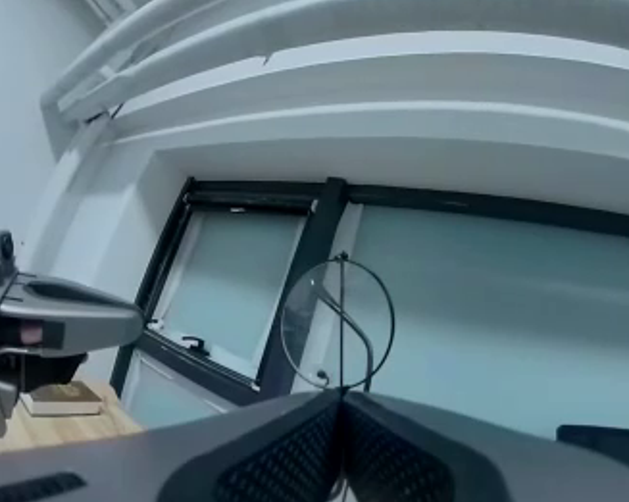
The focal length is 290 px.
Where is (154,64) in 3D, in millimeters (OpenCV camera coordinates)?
(-694, -778, 1054)

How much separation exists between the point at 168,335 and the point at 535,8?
5.977ft

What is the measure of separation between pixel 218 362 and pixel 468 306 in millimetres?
1017

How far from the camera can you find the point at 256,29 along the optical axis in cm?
79.9

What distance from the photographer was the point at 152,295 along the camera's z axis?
4.654ft

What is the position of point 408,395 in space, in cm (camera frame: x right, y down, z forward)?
(29.4, 46.9, 84.4)

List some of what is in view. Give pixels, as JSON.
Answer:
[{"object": "round lens", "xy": [339, 324]}]

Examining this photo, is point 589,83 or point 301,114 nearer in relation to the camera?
point 589,83

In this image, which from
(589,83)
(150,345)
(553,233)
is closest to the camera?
(589,83)

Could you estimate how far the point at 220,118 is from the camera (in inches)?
50.48

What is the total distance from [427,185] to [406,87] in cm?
35.3

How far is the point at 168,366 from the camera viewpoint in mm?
1203

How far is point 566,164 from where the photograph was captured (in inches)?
24.33

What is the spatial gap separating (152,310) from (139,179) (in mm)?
653

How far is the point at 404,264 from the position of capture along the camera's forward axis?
3.324 feet

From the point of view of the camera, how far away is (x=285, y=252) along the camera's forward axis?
48.78 inches

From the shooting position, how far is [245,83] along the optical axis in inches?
42.76

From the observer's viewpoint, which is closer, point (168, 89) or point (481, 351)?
point (481, 351)
